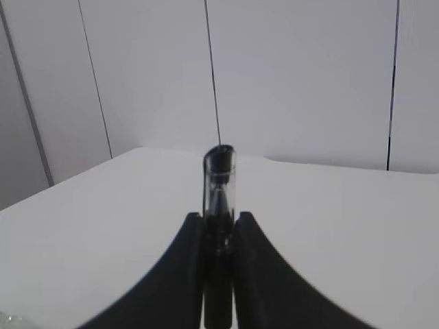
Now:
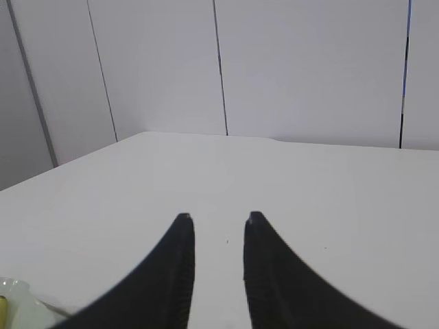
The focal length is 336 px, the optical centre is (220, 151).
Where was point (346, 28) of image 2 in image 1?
[335, 54]
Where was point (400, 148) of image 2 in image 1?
[387, 170]
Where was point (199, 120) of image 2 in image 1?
[193, 138]
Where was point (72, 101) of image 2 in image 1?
[66, 115]
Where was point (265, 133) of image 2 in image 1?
[257, 152]
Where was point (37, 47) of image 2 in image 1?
[30, 62]
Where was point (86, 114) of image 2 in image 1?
[79, 128]
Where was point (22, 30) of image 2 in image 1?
[15, 44]
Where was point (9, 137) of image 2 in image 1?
[2, 150]
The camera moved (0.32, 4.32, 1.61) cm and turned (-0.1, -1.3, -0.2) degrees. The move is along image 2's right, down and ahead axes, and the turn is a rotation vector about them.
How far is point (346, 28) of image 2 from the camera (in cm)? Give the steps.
In image 1: (335, 54)
Lens distortion: small
Corrected for the turn = (335, 54) rotated by (0.1, 1.3, 0.2) degrees = (344, 53)
Disparity in y = 53 − 28 = 25 px
Pixels from centre = 53 − 151 = -98 px
Depth = (focal length × move down − pixels from centre × move ahead) / disparity = (336 × 4.32 − (-98) × 1.61) / 25 = (1451.52 − (-157.78)) / 25 = 1609.3 / 25 = 64.4 cm
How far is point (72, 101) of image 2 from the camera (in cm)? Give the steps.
In image 1: (66, 115)
Lens distortion: small
Corrected for the turn = (66, 115) rotated by (0.1, 1.3, 0.2) degrees = (75, 114)
Disparity in y = 114 − 101 = 13 px
Pixels from centre = 114 − 151 = -37 px
Depth = (focal length × move down − pixels from centre × move ahead) / disparity = (336 × 4.32 − (-37) × 1.61) / 13 = (1451.52 − (-59.57)) / 13 = 1511.09 / 13 = 116.2 cm
